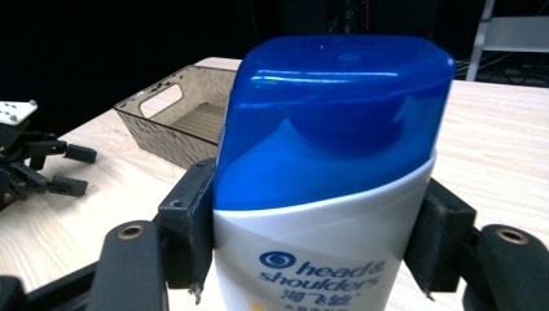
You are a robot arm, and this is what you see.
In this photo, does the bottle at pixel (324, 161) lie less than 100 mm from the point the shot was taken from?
yes
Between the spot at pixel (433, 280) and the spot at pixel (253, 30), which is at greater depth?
spot at pixel (253, 30)
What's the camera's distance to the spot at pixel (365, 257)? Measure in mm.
70
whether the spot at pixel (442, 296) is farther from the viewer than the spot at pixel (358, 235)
yes
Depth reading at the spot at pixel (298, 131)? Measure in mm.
57
